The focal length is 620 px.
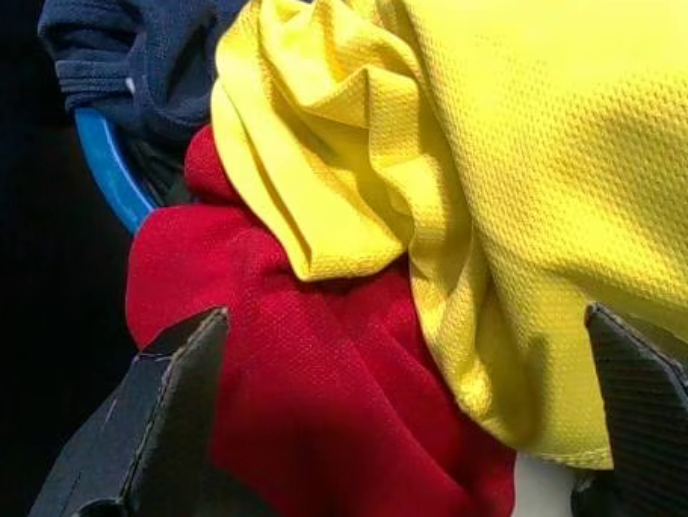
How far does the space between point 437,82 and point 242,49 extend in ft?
0.32

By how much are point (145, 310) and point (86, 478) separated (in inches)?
5.48

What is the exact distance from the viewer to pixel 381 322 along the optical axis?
6.97 inches

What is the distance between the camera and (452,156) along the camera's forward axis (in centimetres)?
14.6

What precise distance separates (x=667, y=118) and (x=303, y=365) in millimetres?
106

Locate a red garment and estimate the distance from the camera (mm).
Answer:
(324,419), 174 mm

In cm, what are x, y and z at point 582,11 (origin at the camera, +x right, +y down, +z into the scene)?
(4.9, -5.1, 12.6)

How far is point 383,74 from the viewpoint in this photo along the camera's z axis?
0.16m

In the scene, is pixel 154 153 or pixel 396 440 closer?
pixel 396 440

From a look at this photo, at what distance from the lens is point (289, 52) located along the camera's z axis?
192 mm

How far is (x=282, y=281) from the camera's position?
6.71 inches

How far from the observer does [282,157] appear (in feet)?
0.60

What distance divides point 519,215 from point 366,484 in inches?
3.69

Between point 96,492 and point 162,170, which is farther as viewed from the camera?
point 162,170

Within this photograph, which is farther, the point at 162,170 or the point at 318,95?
the point at 162,170

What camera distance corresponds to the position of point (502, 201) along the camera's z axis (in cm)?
13.4

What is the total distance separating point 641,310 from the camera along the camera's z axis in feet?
0.41

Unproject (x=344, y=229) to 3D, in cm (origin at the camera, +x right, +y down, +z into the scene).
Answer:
(0.0, -0.8, 17.1)
